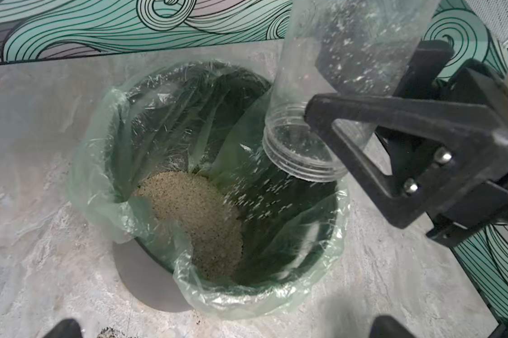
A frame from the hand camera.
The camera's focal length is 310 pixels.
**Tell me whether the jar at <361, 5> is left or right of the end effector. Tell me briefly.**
Right, I think.

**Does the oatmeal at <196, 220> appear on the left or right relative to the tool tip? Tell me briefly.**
Hmm, left.

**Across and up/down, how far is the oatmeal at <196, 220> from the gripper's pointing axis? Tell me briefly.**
It's 4.0 cm to the left and 17.9 cm down.

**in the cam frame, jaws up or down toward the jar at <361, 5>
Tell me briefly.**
That's a move up.

